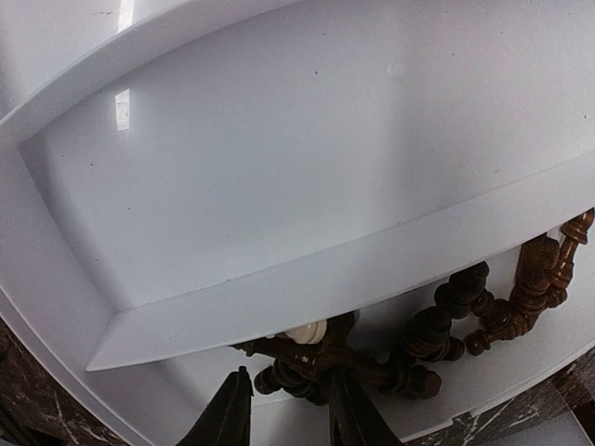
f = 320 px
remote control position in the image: no remote control in view
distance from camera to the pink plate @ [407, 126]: pink plate not found
